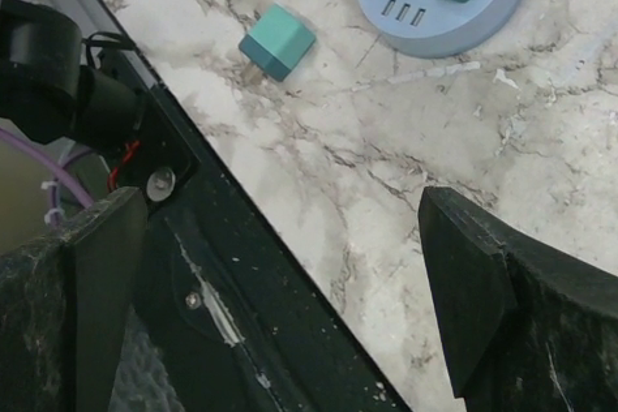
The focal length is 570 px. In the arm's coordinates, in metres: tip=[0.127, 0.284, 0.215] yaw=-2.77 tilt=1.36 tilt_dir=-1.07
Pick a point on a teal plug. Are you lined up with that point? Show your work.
Teal plug: at (275, 43)
Going straight down, the gripper lands at: (487, 299)
Error right in the picture: about -0.120 m
Error up in the picture: about 0.190 m
Picture right, in the arm's axes = (cos(yaw), sin(yaw)) = (cos(-2.77), sin(-2.77)) = (-0.932, -0.363)
Picture up, in the arm's axes = (-sin(yaw), cos(yaw)) = (0.363, -0.932)
Move = error right * picture right + error up * picture up = -0.120 * (-0.932, -0.363) + 0.190 * (0.363, -0.932) = (0.181, -0.134) m
Target = tip + move = (0.127, 0.284) + (0.181, -0.134) = (0.308, 0.150) m
Distance to move = sqrt(0.181^2 + (-0.134)^2) = 0.225 m
Lined up (within 0.02 m)? 0.225 >= 0.02, so no
